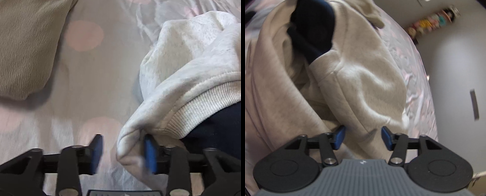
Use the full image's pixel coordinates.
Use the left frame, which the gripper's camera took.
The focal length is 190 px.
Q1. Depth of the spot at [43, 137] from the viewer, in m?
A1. 0.216

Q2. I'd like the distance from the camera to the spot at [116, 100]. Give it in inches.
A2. 10.0

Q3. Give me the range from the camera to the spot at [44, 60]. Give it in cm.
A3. 21.5

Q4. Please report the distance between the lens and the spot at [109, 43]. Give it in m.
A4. 0.296

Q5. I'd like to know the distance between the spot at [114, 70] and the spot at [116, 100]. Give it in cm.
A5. 4.9

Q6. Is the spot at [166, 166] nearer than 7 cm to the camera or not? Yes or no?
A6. No.

